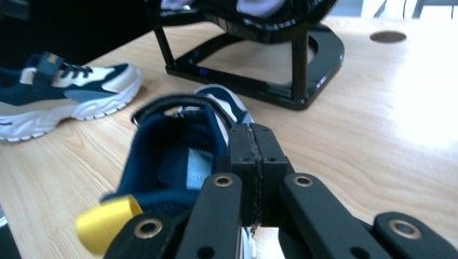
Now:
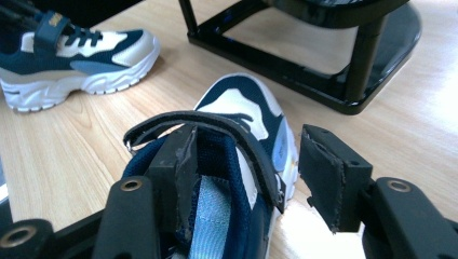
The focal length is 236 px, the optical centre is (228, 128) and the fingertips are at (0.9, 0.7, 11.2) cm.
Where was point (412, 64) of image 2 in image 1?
[342, 73]
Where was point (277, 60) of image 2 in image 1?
[241, 79]
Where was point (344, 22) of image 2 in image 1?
[282, 38]
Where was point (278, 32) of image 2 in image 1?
[241, 61]
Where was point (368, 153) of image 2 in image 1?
[316, 135]
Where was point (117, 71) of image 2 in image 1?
[106, 97]
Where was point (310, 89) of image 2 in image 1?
[268, 95]
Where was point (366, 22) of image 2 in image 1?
[296, 37]
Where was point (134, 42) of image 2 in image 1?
[121, 72]
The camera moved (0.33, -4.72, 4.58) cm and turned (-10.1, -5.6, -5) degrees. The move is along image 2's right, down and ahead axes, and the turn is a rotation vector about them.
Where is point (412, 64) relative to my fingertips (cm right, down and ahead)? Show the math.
Match in image 1: (342, 73)
Lens distortion: small
Without the rotation = (342, 73) rotated by (10.1, 5.6, 5) degrees = (387, 35)
Disparity in y = 35 - 64 = -29 px
Pixels from centre = 35 - 128 = -93 px
Depth = (focal length · move down - pixels from centre · move ahead) / disparity = (236 · (-4.72) - (-93) · 4.58) / (-29) = (-1113.92 - (-425.94)) / (-29) = -687.98 / (-29) = 23.7 cm
Right of the camera ≈ 18.7 cm
Down from the camera ≈ -6.6 cm
Offset = (right, down, depth) - fingertips = (18.7, -6.6, 23.7) - (0.9, 0.7, 11.2) = (17.8, -7.3, 12.5) cm
Between the fingers? no
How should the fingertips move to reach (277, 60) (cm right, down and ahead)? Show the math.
Match in image 1: (241, 79)
Lens distortion: small
Without the rotation = (241, 79) rotated by (10.1, 5.6, 5) degrees = (272, 35)
Disparity in y = 35 - 60 = -25 px
Pixels from centre = 35 - 128 = -93 px
Depth = (focal length · move down - pixels from centre · move ahead) / disparity = (236 · (-4.72) - (-93) · 4.58) / (-25) = (-1113.92 - (-425.94)) / (-25) = -687.98 / (-25) = 27.5 cm
Right of the camera = (x - centre x) · depth / focal length = (277 - 228) · 27.5 / 236 = 5.7 cm
Down from the camera = (y - centre y) · depth / focal length = (60 - 128) · 27.5 / 236 = -7.9 cm
Offset = (right, down, depth) - fingertips = (5.7, -7.9, 27.5) - (0.9, 0.7, 11.2) = (4.8, -8.6, 16.3) cm
Between the fingers? no
